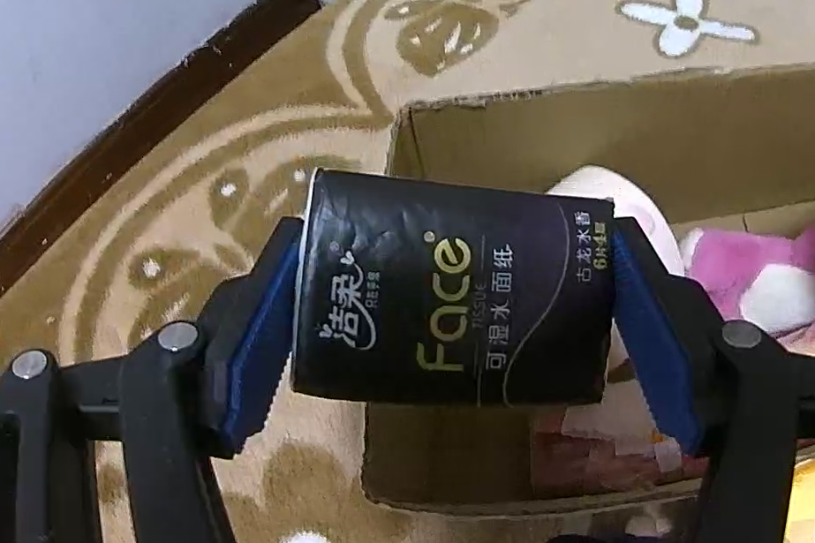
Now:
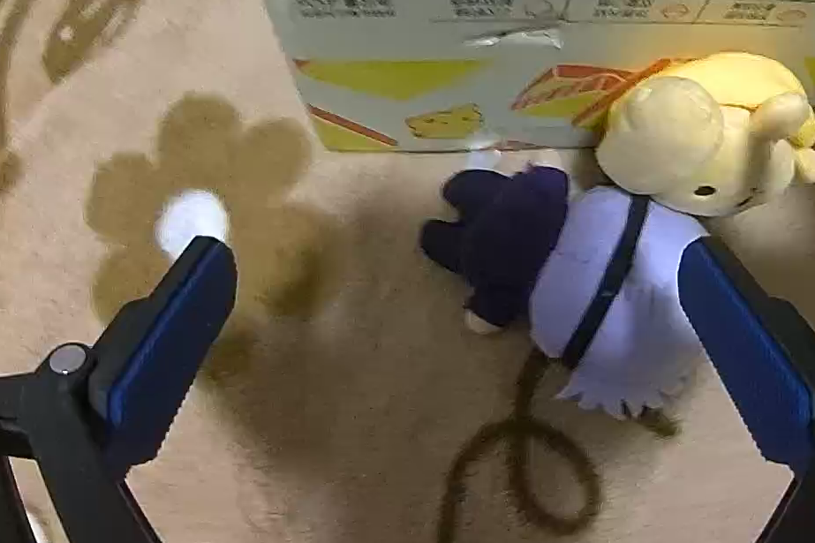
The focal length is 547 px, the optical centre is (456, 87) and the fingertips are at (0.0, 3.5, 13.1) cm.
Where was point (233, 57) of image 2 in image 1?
[329, 408]
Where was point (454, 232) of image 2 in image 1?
out of view
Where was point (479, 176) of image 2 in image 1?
out of view
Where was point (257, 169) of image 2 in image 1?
[364, 520]
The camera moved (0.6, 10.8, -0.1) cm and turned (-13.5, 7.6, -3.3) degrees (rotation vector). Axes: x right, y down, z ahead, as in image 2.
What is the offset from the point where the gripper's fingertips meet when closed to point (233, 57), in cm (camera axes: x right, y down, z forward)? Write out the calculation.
Same point in image 1: (329, 408)
Lens distortion: too large to triangulate
Estimated depth ≈ 24.5 cm
Right of the camera ≈ -10.6 cm
Down from the camera ≈ -1.4 cm
From the fingertips = (right, down, depth) - fingertips = (-10.6, -1.4, 24.5) - (0.0, 3.5, 13.1) = (-10.6, -4.9, 11.4) cm
Would closing now pinch that exact spot? no
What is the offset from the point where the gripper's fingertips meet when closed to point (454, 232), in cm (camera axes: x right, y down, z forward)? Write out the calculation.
Same point in image 1: out of view, so can't triangulate
Estimated depth ≈ 19.0 cm
Right of the camera ≈ -0.1 cm
Down from the camera ≈ 5.2 cm
From the fingertips = (right, down, depth) - fingertips = (-0.1, 5.2, 19.0) - (0.0, 3.5, 13.1) = (-0.1, 1.7, 5.9) cm
Would closing now pinch that exact spot? no
